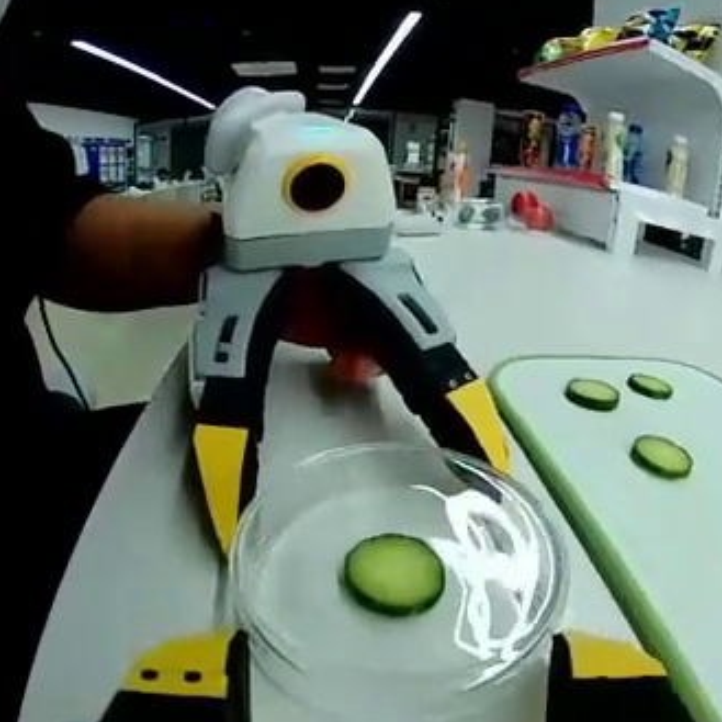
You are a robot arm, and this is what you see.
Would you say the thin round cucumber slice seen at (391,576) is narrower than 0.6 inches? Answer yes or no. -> no
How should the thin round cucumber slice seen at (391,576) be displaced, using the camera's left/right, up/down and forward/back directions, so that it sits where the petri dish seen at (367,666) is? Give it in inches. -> left: 0.2 inches, then down: 0.7 inches, then back: 1.0 inches
